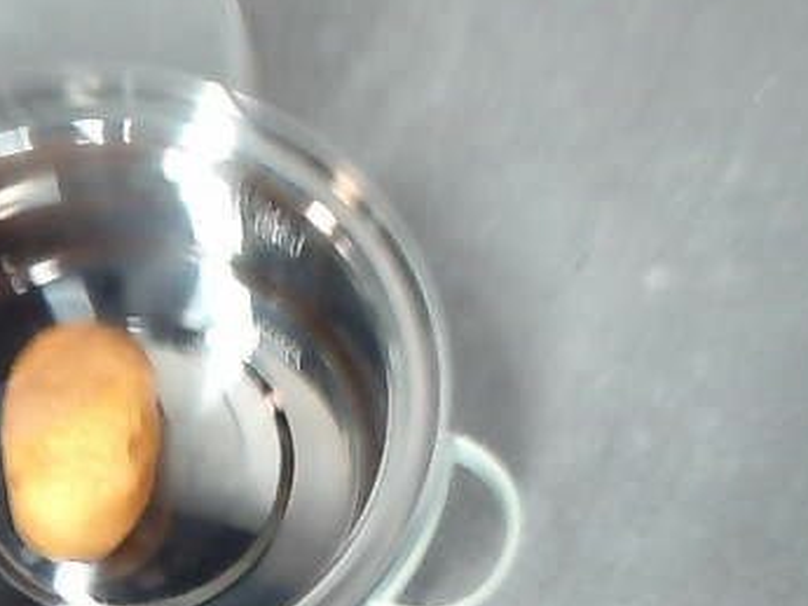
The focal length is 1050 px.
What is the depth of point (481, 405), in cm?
52.3
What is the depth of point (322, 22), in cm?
59.0
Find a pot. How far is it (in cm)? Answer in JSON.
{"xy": [221, 459], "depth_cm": 47.4}
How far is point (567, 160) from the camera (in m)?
0.578
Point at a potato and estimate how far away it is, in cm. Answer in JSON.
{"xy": [80, 441], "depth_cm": 37.6}
